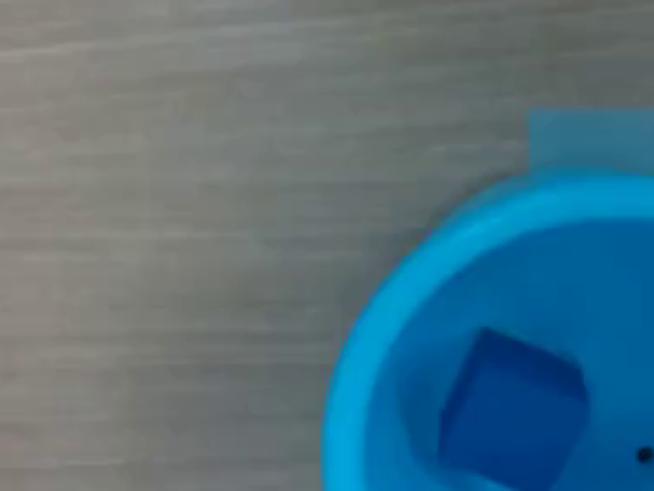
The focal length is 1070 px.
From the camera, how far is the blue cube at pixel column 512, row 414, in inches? The depth is 9 inches.
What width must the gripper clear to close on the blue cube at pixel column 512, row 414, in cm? roughly 3 centimetres
